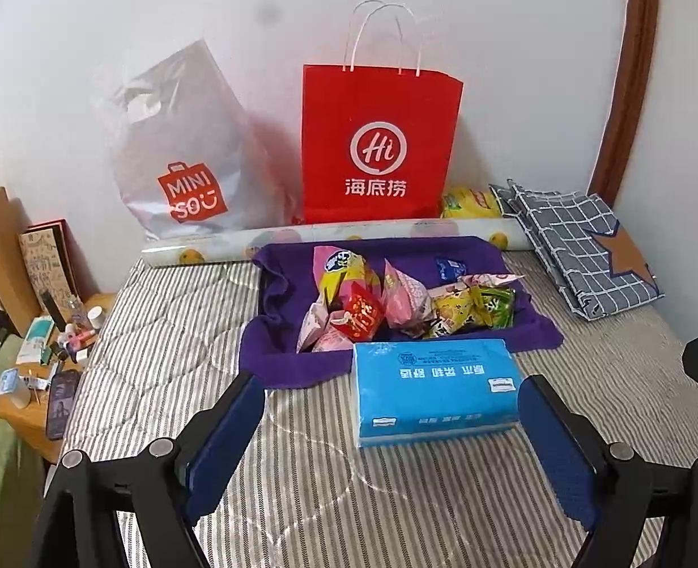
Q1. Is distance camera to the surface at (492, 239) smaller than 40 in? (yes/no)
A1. Yes.

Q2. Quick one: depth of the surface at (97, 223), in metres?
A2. 0.618 m.

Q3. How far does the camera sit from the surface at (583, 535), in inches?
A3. 8.0 in.

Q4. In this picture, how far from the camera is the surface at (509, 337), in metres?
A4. 0.370 m.

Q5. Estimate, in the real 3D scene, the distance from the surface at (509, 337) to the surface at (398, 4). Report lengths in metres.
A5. 0.556 m.

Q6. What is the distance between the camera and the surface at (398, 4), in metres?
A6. 0.448 m.

